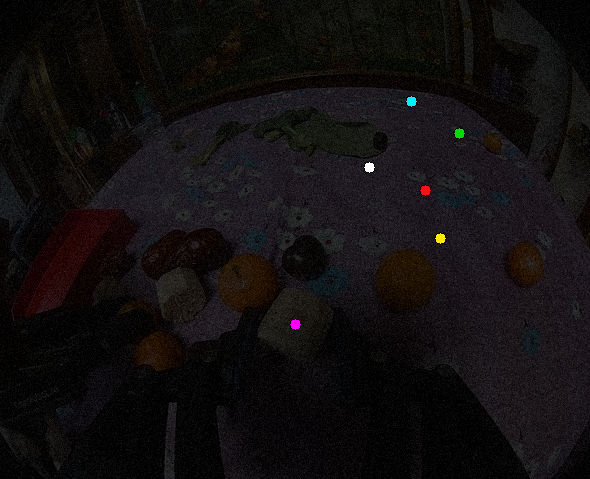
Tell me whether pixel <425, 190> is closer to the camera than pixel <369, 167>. yep
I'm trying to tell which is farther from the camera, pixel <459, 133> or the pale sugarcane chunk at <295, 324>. pixel <459, 133>
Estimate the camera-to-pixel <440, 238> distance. 148 millimeters
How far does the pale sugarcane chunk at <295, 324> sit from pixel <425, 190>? 178 millimeters
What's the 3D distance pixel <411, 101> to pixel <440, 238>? 424 millimeters
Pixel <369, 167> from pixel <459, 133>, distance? 228 millimeters
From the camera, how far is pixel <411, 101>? 366 millimeters
